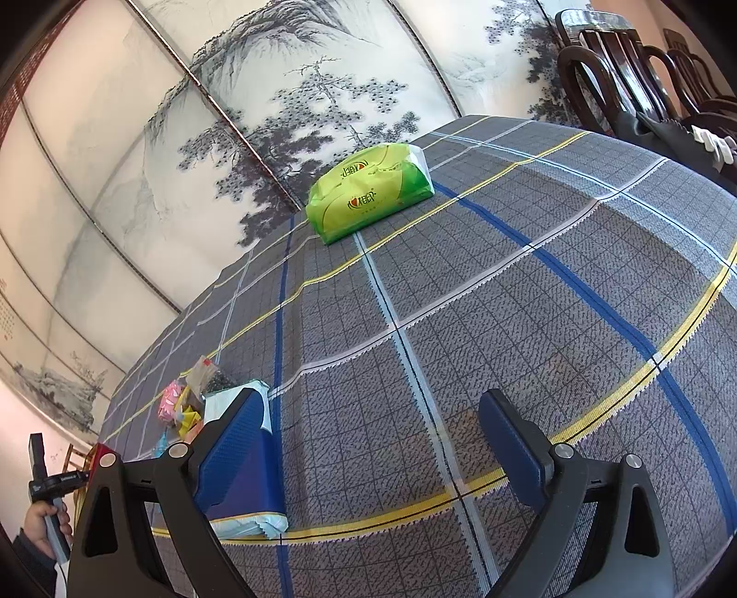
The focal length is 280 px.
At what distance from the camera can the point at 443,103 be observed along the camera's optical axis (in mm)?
570

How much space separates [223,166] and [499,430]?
0.70 metres

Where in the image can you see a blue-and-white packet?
[244,465]

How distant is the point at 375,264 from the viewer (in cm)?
24.1

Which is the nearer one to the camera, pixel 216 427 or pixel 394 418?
pixel 216 427

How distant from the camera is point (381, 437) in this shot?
133 millimetres

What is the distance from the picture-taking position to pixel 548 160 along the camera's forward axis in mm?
210

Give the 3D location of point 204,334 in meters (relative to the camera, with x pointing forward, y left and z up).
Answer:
(0.373, 0.247, -0.034)

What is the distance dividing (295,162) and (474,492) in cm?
67.1

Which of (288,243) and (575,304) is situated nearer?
(575,304)

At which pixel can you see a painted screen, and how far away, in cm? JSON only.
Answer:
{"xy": [277, 115], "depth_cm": 49.6}

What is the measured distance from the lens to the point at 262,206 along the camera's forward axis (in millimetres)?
615

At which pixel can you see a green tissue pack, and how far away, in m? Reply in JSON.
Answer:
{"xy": [369, 198], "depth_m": 0.269}

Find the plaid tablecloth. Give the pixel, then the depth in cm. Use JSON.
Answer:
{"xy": [507, 299], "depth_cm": 14.6}

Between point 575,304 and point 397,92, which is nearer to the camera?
point 575,304

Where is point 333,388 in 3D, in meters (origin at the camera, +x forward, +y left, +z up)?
(0.172, 0.023, -0.048)

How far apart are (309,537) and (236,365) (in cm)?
19.0

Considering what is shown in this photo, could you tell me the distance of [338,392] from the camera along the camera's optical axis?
16.7cm

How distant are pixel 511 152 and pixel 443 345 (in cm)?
25.6

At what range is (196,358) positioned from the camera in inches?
13.17

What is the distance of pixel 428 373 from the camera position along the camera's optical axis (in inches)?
5.70
